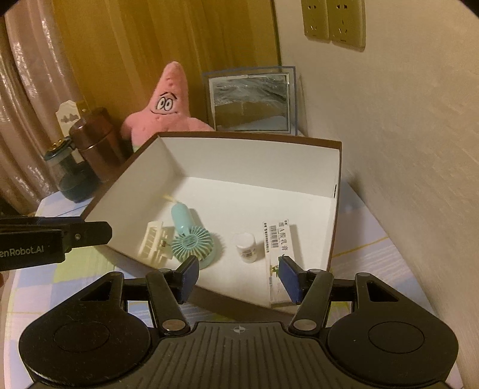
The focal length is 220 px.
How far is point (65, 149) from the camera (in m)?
0.407
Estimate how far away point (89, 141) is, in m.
0.405
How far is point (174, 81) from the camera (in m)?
0.408
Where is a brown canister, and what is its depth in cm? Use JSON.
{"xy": [93, 134], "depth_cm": 40.3}
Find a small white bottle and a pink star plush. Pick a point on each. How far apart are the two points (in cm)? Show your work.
Small white bottle: at (245, 242), depth ≈ 28.8 cm
Pink star plush: at (167, 111), depth ≈ 42.5 cm
Offset in the image plane ≈ 29.5 cm
Depth offset = 42.5 − 28.8 = 13.7 cm
Total distance = √(offset in the image plane² + depth offset²) = √(29.5² + 13.7²) = 32.5 cm
